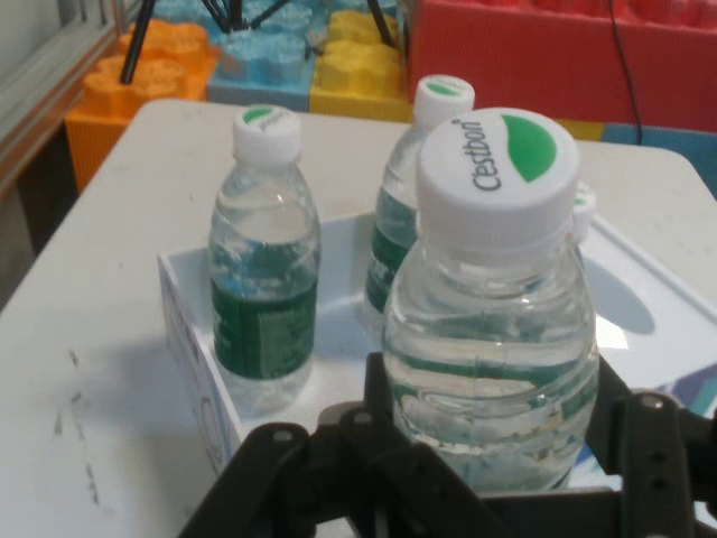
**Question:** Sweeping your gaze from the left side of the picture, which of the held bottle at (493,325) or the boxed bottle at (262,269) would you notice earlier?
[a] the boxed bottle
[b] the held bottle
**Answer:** [a]

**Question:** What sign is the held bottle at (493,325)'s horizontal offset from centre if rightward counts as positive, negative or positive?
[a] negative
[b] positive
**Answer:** [b]

